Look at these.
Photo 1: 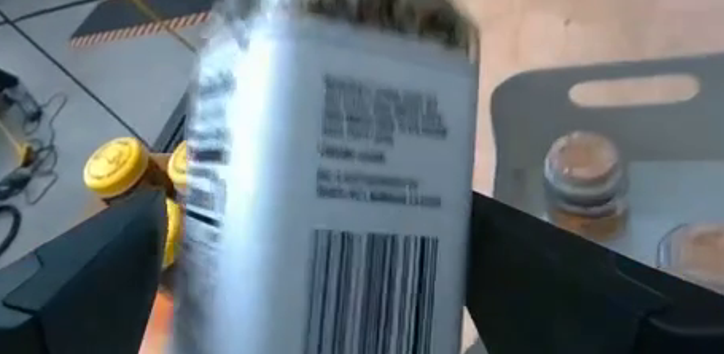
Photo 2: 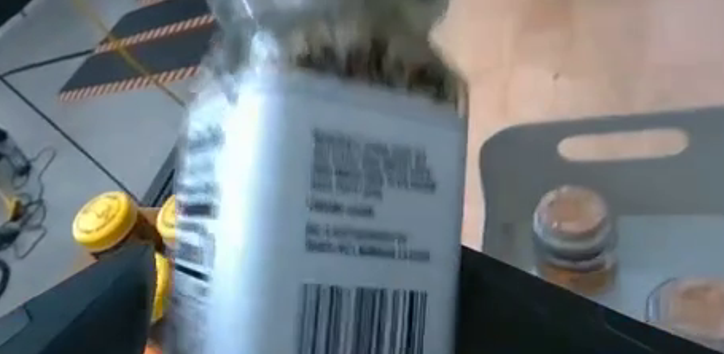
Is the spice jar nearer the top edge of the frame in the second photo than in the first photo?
No.
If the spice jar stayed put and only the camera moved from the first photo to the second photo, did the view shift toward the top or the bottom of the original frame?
The top.
